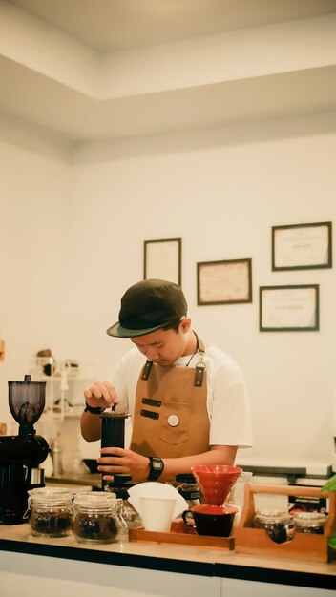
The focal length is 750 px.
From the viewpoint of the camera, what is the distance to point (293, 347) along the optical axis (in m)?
4.76

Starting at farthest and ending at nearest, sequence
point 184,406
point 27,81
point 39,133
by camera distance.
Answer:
point 39,133 > point 27,81 > point 184,406

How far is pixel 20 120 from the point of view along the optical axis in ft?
16.7

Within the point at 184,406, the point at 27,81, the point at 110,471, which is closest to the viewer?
the point at 110,471

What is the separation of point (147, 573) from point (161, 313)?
1.09 metres

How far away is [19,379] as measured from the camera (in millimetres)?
4949

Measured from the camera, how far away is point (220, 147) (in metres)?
5.12

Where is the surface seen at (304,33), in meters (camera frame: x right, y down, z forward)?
(0.77, -1.50, 4.23)

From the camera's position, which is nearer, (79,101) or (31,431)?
(31,431)

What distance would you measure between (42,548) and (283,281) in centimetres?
301

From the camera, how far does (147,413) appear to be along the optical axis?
3242 mm

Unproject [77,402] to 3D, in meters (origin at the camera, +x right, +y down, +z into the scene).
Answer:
(-0.64, 0.75, 5.35)

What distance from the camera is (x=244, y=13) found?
13.7 feet

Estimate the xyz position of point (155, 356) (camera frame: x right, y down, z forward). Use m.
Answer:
(-0.05, 0.24, 3.06)

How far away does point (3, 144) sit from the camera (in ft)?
16.2

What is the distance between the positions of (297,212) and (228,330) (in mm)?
894

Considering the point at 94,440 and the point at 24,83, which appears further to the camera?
the point at 24,83

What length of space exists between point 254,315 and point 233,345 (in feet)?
0.81

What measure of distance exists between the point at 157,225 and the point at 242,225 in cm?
65

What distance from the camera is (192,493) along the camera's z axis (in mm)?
2473

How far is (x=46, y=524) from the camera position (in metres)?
2.25

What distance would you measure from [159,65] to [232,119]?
0.71 m

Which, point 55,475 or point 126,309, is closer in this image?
point 126,309
